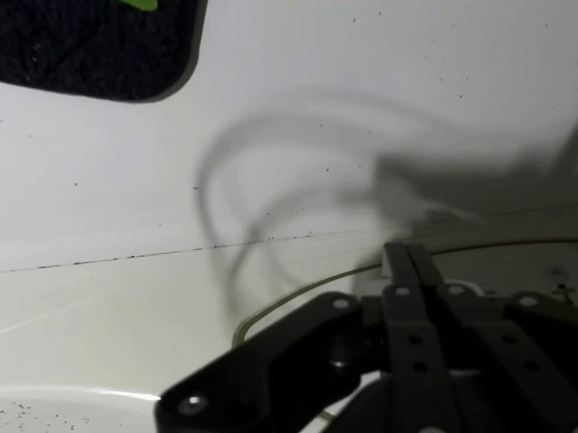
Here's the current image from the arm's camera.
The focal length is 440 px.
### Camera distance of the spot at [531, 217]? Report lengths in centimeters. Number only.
34.3

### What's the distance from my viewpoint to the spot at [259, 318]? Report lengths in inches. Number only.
11.7

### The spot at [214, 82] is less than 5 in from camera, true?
no

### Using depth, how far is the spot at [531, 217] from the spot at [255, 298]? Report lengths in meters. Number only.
0.229

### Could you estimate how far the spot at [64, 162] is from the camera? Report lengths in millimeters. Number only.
269

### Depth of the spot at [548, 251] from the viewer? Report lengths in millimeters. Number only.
327

